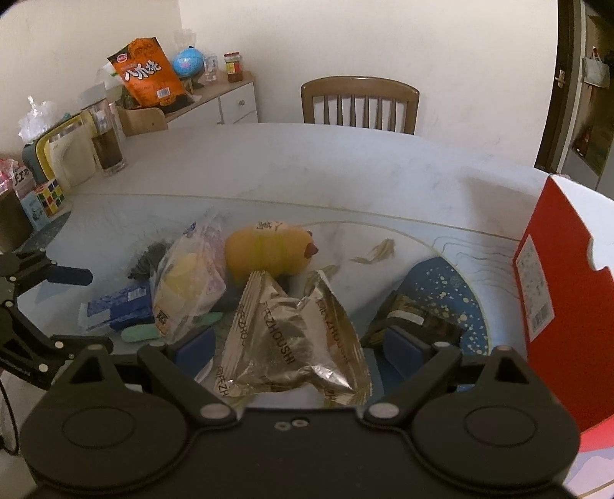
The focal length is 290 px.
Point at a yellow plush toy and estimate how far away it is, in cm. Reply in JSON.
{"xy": [269, 250], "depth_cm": 22.4}
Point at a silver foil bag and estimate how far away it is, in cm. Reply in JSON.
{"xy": [292, 338], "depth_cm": 17.3}
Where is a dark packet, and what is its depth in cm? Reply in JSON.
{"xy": [415, 319], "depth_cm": 18.3}
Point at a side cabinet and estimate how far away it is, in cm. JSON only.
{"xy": [215, 96], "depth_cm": 84.8}
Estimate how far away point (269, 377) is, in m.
0.175
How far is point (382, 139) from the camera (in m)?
0.485
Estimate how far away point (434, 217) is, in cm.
31.1
